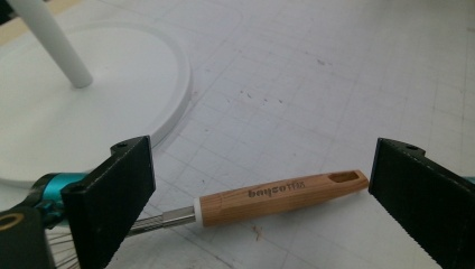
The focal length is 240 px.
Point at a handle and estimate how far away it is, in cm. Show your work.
Pixel: (251, 202)
Edges: (278, 181), (284, 211)
Size in the image = √((284 − 278)² + (211 − 181)²) = 31 px
Real size ≈ 1.9 cm
Depth = focal length × real size ÷ size in the image = 240 × 1.9 ÷ 31 = 14.7 cm
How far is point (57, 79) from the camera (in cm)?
23.8
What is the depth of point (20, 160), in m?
0.186
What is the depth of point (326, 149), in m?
0.202
